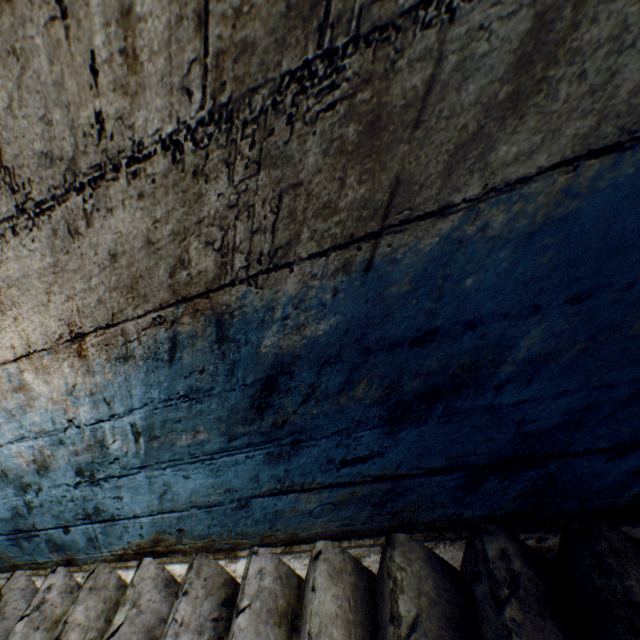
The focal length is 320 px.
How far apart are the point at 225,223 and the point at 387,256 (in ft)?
1.06

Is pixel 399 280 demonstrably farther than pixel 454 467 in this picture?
No

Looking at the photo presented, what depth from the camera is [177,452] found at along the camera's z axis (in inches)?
41.6

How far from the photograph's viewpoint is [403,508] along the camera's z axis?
1129 millimetres

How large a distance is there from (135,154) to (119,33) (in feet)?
0.54

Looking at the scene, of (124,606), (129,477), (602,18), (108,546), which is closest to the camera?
(602,18)

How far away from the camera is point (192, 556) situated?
1.47 m

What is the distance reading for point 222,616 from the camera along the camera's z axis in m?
1.31

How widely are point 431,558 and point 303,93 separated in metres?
1.46

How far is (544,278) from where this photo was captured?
63 cm

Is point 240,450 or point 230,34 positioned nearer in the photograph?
point 230,34

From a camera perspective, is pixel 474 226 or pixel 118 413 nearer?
pixel 474 226

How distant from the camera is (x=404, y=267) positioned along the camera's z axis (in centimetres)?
64

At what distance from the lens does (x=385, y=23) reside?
1.48 ft

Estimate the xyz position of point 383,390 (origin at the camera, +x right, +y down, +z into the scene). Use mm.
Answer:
(165, 183, 830)

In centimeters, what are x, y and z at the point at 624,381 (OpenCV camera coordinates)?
(72, 14, 75)

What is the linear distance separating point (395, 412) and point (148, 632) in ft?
4.87

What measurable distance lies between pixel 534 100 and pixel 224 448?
111 cm

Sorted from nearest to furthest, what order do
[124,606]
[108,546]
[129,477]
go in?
[129,477]
[124,606]
[108,546]

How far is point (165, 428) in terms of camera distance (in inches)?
39.0

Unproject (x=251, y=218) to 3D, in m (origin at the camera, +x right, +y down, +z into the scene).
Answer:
(-0.13, -0.19, 0.61)

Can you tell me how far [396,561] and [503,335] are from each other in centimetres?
95

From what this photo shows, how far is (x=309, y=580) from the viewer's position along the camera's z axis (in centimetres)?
123
